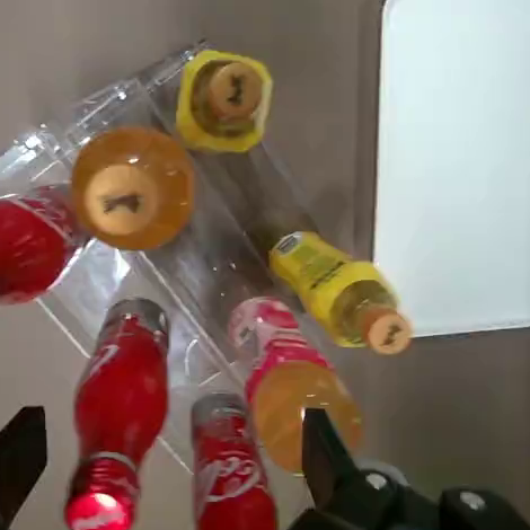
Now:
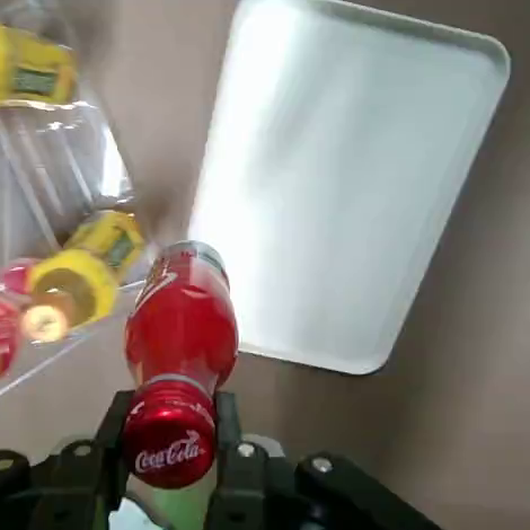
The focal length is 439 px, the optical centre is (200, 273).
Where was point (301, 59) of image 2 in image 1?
[443, 37]
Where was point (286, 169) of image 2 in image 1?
[450, 144]
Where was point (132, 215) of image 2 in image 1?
[312, 233]
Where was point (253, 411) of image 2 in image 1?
[463, 393]
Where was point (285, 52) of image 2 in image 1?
[428, 35]
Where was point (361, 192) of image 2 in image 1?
[524, 144]
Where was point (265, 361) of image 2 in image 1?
[465, 338]
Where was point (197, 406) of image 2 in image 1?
moved
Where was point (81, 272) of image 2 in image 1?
[375, 279]
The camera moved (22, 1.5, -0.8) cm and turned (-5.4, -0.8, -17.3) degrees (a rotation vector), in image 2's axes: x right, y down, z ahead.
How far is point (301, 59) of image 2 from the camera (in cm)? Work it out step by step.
In image 1: (443, 37)
Lens distortion: small
With the camera's turn undone = (443, 37) rotated by (5.4, 0.8, 17.3) degrees = (533, 70)
Parallax in x = 533 - 301 = 232 px
Pixels from centre = 533 - 200 = 333 px
Depth = (focal length * move right - pixels from centre * move ahead) / parallax = (439 * 22 - 333 * (-0.8)) / 232 = (9658 - (-266.4)) / 232 = 9924.4 / 232 = 42.8 cm
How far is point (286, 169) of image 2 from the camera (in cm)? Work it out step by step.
In image 1: (450, 144)
Lens distortion: small
With the camera's turn undone = (450, 144) rotated by (5.4, 0.8, 17.3) degrees = (499, 182)
Parallax in x = 499 - 286 = 213 px
Pixels from centre = 499 - 200 = 299 px
Depth = (focal length * move right - pixels from centre * move ahead) / parallax = (439 * 22 - 299 * (-0.8)) / 213 = (9658 - (-239.2)) / 213 = 9897.2 / 213 = 46.5 cm
